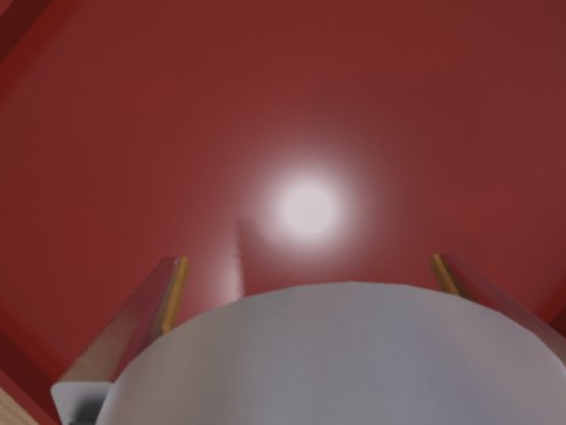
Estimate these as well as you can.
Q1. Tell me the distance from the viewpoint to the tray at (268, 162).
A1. Around 21.0 cm.

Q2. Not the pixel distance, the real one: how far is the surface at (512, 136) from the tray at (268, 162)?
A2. Around 10.6 cm.

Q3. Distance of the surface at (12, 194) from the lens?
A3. Around 21.7 cm.

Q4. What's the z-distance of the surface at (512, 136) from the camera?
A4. Around 20.3 cm.

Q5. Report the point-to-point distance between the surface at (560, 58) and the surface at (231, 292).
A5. Around 17.5 cm.

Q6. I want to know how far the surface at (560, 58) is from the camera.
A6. Around 20.3 cm.

